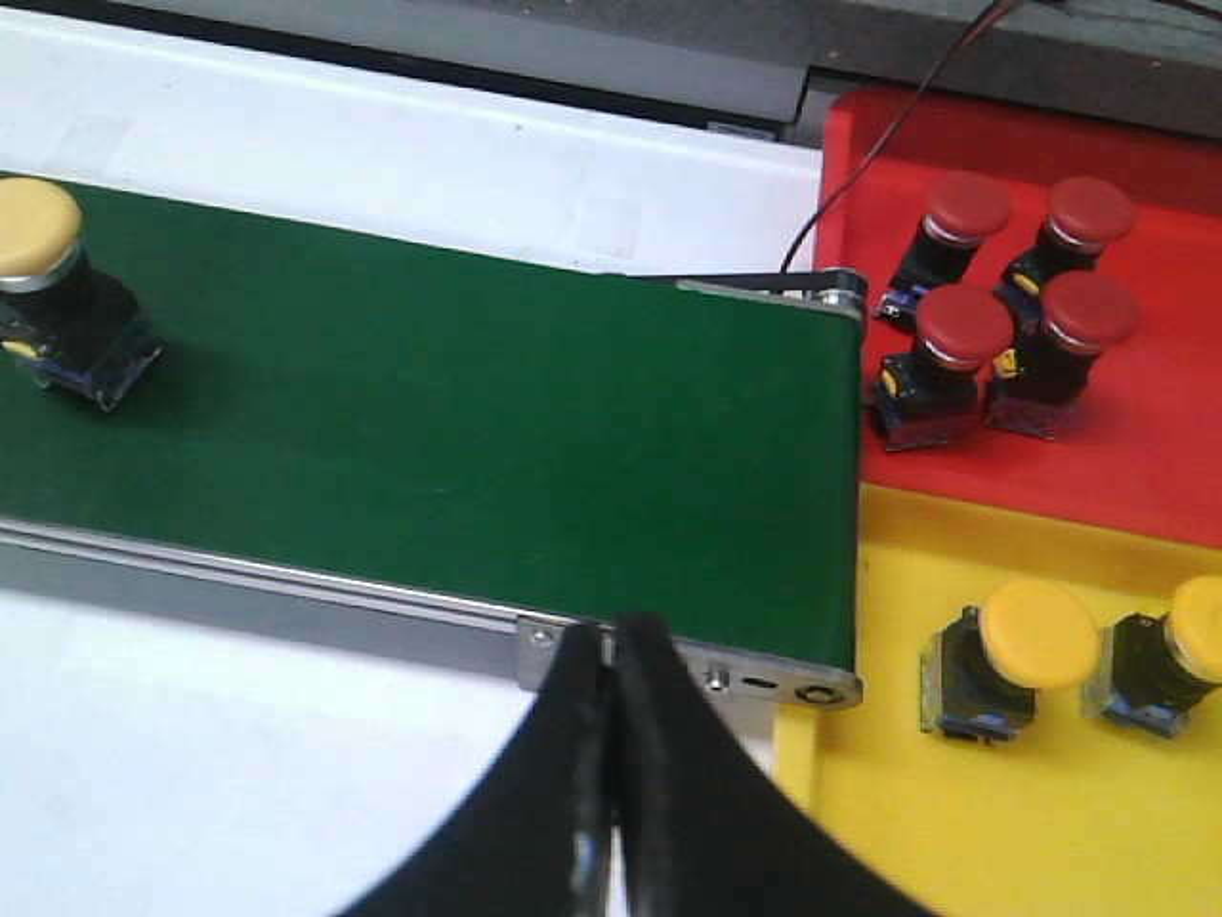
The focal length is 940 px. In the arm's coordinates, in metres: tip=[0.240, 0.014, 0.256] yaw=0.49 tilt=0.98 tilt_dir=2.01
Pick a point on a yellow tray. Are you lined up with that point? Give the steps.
Yellow tray: at (1089, 816)
Where the gripper would land if lowered straight down: below the picture
Error right in the picture ≈ 0.185 m
Error up in the picture ≈ 0.045 m
Picture right, in the arm's axes = (cos(yaw), sin(yaw)) = (cos(0.49), sin(0.49)) = (0.882, 0.471)
Picture up, in the arm's axes = (-sin(yaw), cos(yaw)) = (-0.471, 0.882)
Move = error right × picture right + error up × picture up = 0.185 × (0.882, 0.471) + 0.045 × (-0.471, 0.882) = (0.142, 0.127) m
New position = tip + move = (0.240, 0.014) + (0.142, 0.127) = (0.382, 0.141) m
Distance to move = √(0.142² + 0.127²) = 0.191 m
Lined up (within 0.02 m)? 0.191 ≥ 0.02, so no
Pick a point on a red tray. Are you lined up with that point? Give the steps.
Red tray: at (1138, 467)
Where the gripper would land if lowered straight down: below the picture
Error right in the picture ≈ 0.251 m
Error up in the picture ≈ 0.195 m
Picture right, in the arm's axes = (cos(yaw), sin(yaw)) = (cos(0.49), sin(0.49)) = (0.882, 0.471)
Picture up, in the arm's axes = (-sin(yaw), cos(yaw)) = (-0.471, 0.882)
Move = error right × picture right + error up × picture up = 0.251 × (0.882, 0.471) + 0.195 × (-0.471, 0.882) = (0.130, 0.290) m
New position = tip + move = (0.240, 0.014) + (0.130, 0.290) = (0.370, 0.304) m
Distance to move = √(0.130² + 0.290²) = 0.318 m
Lined up (within 0.02 m)? 0.318 ≥ 0.02, so no
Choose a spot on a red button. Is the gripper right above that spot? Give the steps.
Red button: at (965, 201)
Where the gripper would land if lowered straight down: below the picture
Error right in the picture ≈ 0.161 m
Error up in the picture ≈ 0.276 m
Picture right, in the arm's axes = (cos(yaw), sin(yaw)) = (cos(0.49), sin(0.49)) = (0.882, 0.471)
Picture up, in the arm's axes = (-sin(yaw), cos(yaw)) = (-0.471, 0.882)
Move = error right × picture right + error up × picture up = 0.161 × (0.882, 0.471) + 0.276 × (-0.471, 0.882) = (0.012, 0.319) m
New position = tip + move = (0.240, 0.014) + (0.012, 0.319) = (0.252, 0.333) m
Distance to move = √(0.012² + 0.319²) = 0.319 m
Lined up (within 0.02 m)? 0.319 ≥ 0.02, so no
